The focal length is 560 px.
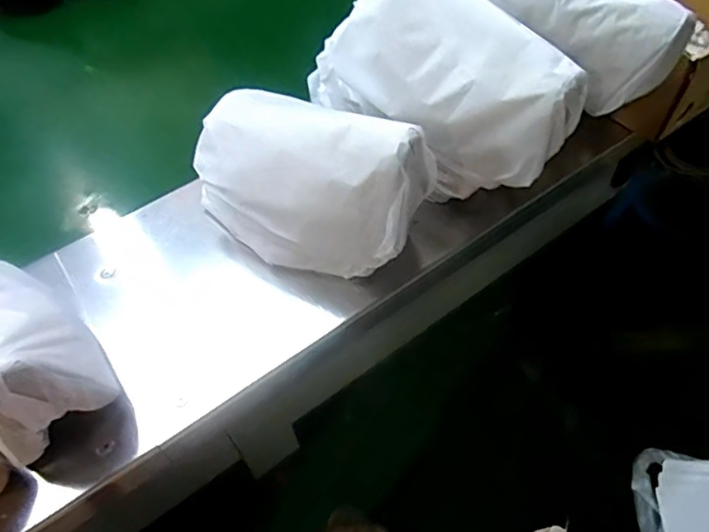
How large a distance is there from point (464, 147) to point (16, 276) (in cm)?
39.1

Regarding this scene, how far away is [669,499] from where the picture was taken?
0.610 meters

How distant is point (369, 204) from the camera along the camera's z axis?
42.0 centimetres

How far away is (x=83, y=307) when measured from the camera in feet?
1.671

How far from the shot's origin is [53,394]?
0.373 m

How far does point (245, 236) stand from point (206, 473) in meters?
0.531

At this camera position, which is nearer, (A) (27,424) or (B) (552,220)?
(A) (27,424)

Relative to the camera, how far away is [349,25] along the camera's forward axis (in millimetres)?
476

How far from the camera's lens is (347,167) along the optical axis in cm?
41.8

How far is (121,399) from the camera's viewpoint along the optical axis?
444mm

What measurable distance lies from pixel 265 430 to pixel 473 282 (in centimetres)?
45.9

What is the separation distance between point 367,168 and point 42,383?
26.4 centimetres

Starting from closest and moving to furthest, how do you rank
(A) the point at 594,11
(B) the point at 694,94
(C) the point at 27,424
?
(C) the point at 27,424 < (A) the point at 594,11 < (B) the point at 694,94

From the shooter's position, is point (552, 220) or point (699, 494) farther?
point (552, 220)

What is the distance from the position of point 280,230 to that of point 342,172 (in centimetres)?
8.3

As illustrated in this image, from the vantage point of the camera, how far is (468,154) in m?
0.462

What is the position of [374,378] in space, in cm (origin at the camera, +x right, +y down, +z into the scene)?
(4.4, 24.4, 120.5)

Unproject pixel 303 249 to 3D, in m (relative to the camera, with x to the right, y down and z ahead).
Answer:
(-0.043, -0.014, 0.468)

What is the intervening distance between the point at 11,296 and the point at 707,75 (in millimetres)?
642

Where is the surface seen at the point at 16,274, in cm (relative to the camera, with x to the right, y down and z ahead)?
(-28.8, 0.7, 47.4)

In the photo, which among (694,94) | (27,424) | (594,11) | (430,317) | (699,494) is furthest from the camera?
(430,317)

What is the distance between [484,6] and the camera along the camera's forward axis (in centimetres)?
43.5

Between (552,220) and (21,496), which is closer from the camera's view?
(21,496)
